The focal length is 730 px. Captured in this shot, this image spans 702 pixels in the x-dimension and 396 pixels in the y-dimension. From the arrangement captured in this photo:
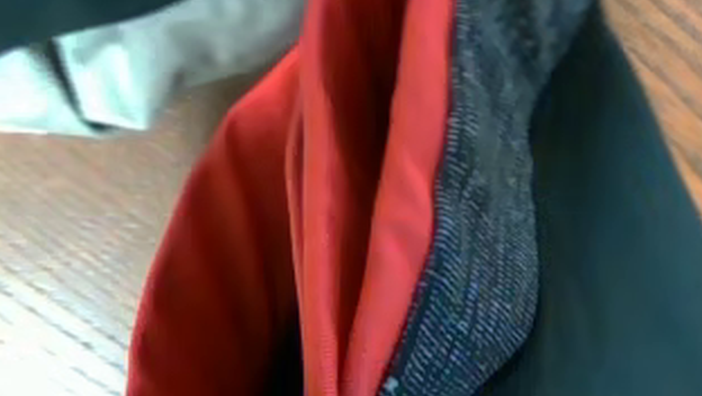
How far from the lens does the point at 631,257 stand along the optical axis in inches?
9.44

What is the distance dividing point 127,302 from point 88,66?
0.229 feet

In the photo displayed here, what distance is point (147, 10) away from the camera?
151 millimetres

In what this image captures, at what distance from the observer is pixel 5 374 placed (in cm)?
20.1

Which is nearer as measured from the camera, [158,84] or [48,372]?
[158,84]

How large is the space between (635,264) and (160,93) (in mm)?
160

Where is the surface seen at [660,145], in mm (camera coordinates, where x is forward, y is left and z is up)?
(244, -103, 18)

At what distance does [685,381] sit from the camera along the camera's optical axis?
246 mm

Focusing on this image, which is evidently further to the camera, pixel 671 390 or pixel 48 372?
pixel 671 390

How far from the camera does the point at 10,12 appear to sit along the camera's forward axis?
0.465 feet

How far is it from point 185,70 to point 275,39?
0.023m

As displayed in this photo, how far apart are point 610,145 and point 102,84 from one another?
15.8 cm

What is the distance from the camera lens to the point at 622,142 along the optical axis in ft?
0.784

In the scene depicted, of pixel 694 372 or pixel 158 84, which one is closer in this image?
pixel 158 84

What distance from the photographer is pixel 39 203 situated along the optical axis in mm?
204

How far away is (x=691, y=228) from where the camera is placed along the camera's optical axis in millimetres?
246

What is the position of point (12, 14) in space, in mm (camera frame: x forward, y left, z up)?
(142, 67, 36)

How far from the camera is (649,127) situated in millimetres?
243

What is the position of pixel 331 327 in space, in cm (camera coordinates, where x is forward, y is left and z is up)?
(9.2, 0.2, -1.6)

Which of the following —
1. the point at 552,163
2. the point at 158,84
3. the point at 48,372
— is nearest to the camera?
the point at 158,84

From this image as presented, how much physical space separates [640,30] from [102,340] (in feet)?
0.655

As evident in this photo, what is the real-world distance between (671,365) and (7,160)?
21.7 centimetres

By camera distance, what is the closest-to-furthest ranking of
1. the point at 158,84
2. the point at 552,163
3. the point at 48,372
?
the point at 158,84
the point at 48,372
the point at 552,163
